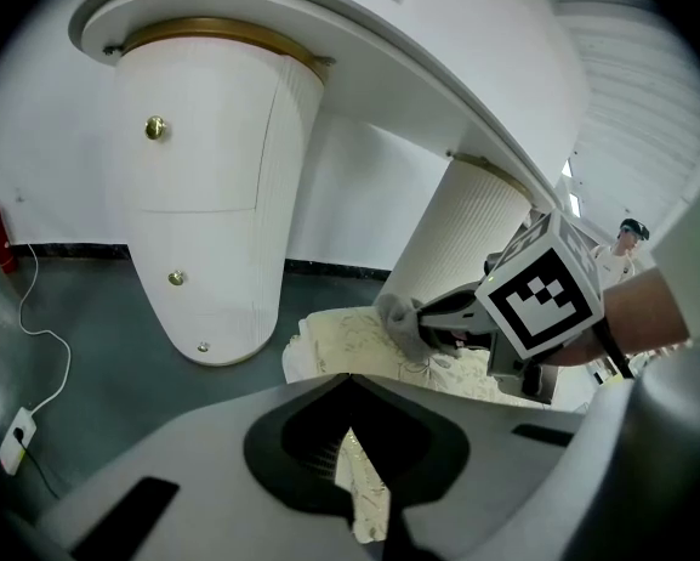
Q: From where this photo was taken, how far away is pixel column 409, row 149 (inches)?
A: 26.6
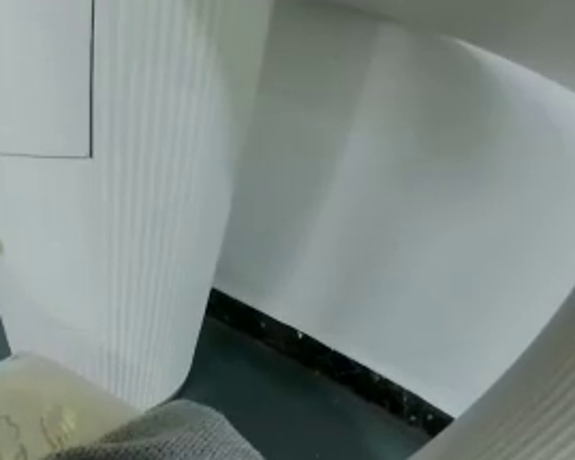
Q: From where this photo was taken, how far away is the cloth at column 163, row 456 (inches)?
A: 3.5
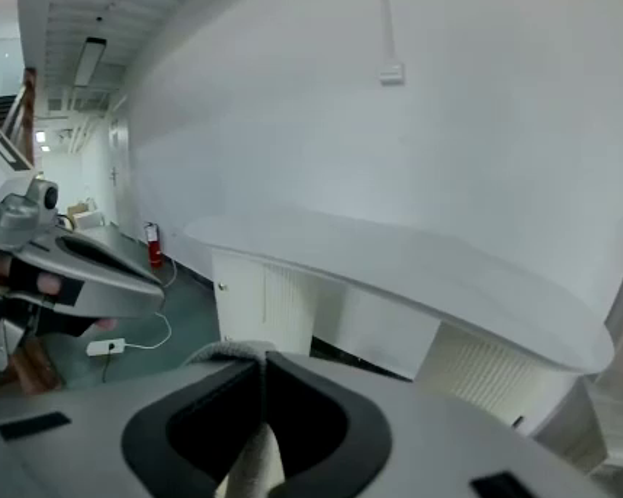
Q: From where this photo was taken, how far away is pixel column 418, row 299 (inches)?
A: 13.7
